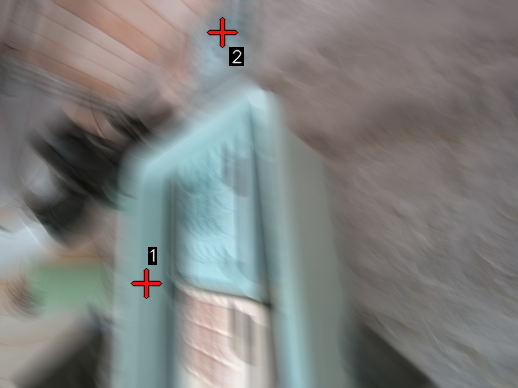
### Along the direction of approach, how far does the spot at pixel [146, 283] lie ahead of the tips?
15 cm

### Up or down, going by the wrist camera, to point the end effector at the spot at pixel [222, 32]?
up

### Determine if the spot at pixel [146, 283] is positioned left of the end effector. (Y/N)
Y

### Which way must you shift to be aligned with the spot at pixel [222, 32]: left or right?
left

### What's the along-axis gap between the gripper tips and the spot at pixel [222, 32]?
43 cm

